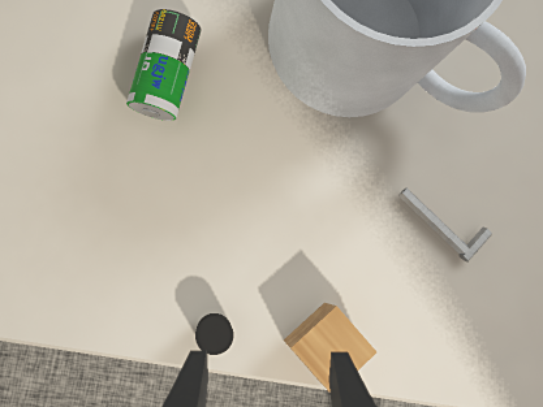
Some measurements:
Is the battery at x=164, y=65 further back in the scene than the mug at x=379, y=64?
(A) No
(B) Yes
B
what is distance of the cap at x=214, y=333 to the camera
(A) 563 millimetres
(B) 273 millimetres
B
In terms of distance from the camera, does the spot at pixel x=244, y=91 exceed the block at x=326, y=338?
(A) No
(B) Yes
B
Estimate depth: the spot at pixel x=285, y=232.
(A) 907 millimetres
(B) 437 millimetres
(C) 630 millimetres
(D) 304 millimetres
D
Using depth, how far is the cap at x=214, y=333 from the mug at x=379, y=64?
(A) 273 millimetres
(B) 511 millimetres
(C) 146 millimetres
C
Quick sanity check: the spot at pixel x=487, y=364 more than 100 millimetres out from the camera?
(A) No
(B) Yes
B
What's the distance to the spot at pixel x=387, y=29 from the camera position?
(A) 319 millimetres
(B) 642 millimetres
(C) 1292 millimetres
A
